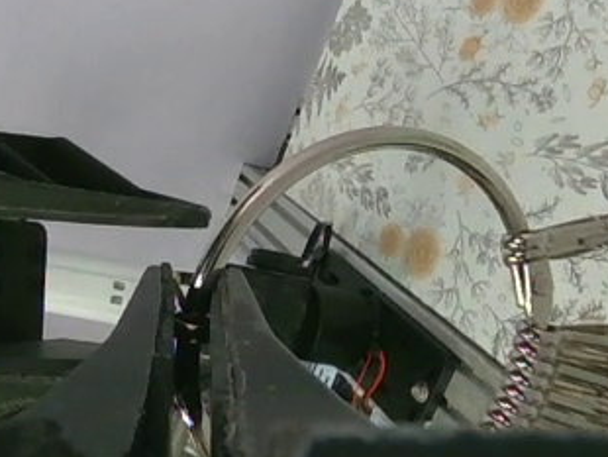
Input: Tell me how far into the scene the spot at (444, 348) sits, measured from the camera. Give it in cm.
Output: Roughly 56.2 centimeters
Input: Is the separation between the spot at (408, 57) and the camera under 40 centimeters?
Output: Nope
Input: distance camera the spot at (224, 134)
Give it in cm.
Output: Roughly 86.0 centimeters
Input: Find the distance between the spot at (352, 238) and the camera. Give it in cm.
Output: Roughly 68.9 centimeters
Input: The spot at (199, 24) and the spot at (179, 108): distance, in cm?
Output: Roughly 9.3 centimeters
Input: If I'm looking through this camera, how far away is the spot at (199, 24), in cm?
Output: Roughly 79.7 centimeters
